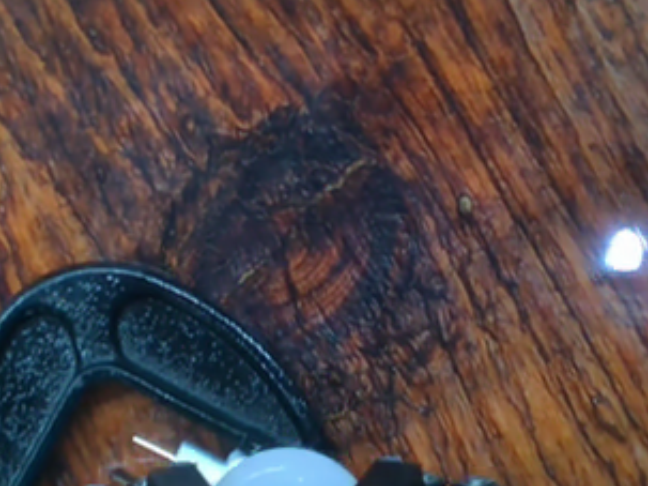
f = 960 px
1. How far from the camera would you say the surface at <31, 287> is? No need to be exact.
36cm.
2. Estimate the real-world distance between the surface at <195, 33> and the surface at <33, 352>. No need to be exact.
14cm.
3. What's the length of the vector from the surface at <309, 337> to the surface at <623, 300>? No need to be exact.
12cm.
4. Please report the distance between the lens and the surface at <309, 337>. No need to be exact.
38cm.
